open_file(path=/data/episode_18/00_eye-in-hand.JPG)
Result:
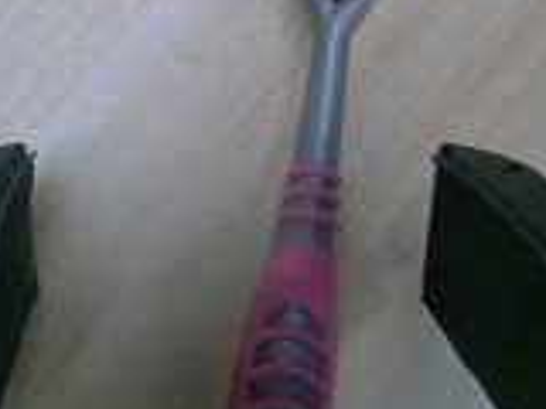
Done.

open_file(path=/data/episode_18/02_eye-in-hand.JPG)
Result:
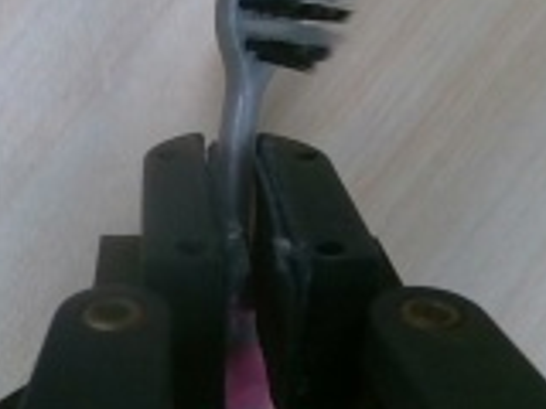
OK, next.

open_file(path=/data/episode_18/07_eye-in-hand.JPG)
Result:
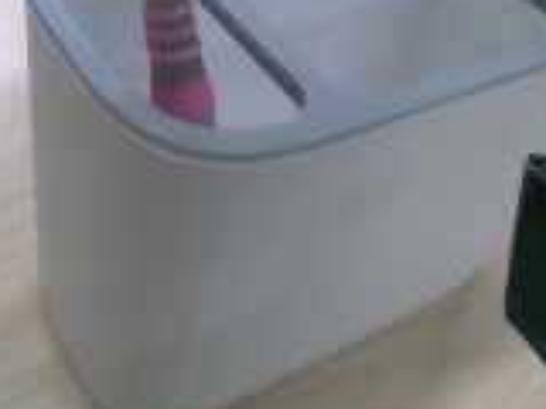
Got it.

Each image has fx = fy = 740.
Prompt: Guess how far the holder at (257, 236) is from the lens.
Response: 0.141 m.

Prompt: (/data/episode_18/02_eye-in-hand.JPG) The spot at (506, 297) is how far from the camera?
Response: 0.146 m.

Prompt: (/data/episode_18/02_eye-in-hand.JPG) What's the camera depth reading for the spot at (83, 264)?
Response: 0.127 m.

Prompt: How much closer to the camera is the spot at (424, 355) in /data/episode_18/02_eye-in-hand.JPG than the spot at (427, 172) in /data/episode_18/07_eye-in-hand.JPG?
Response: 0.092 m.

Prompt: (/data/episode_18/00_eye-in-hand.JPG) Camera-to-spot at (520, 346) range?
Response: 0.082 m.

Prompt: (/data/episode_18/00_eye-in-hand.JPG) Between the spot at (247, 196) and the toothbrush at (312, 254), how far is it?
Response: 0.016 m.

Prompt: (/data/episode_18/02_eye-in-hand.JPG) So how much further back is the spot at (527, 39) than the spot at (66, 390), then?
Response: 0.085 m.

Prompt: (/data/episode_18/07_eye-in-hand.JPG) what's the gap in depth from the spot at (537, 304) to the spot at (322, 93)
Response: 0.034 m.

